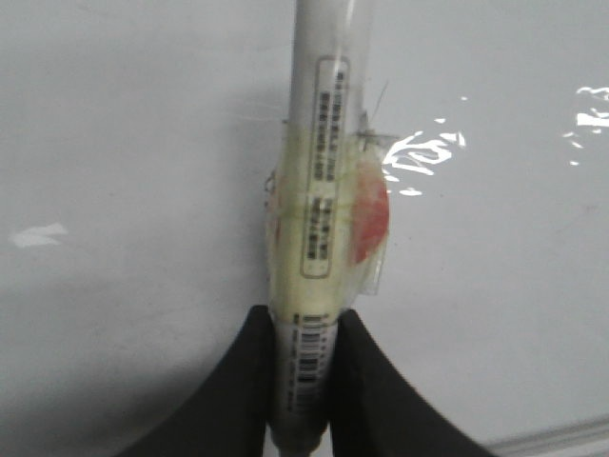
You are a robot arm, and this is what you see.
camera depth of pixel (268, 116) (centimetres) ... 13.4
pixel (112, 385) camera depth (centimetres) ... 14.2
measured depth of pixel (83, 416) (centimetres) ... 14.3
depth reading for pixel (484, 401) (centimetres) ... 15.6
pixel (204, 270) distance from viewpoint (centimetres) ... 13.9
